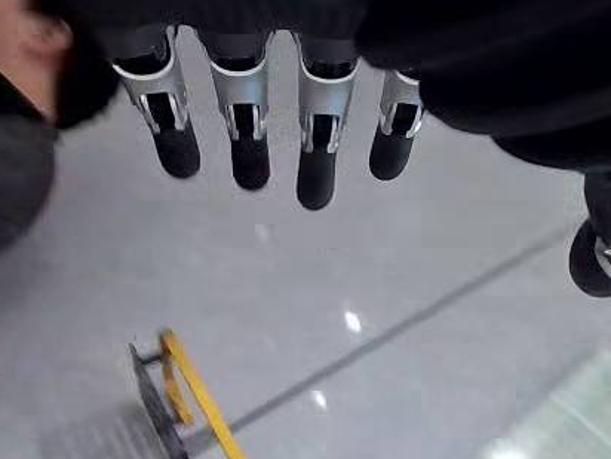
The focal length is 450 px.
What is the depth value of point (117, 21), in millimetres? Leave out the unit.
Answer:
70
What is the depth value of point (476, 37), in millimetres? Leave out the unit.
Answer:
56
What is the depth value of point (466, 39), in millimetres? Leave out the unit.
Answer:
57
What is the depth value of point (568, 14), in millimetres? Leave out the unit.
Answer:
51
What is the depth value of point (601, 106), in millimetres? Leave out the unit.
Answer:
70
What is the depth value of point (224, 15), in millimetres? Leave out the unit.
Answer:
66
